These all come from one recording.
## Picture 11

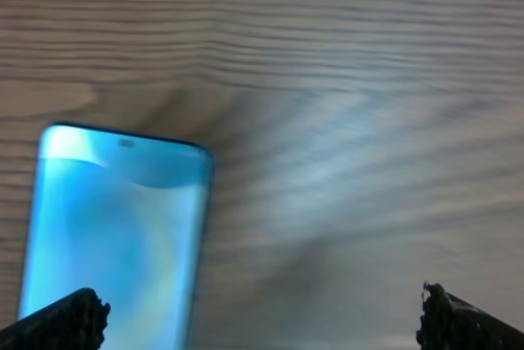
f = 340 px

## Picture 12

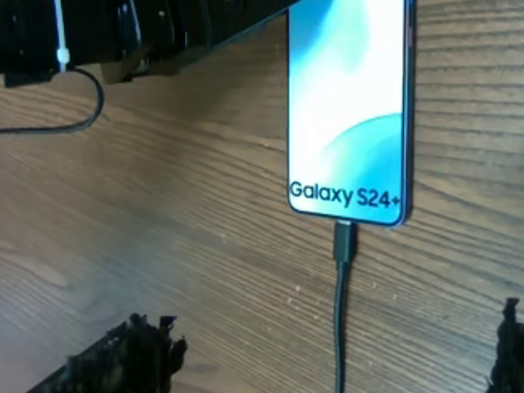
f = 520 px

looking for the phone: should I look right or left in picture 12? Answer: Right
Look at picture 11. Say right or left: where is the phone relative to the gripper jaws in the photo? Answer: Left
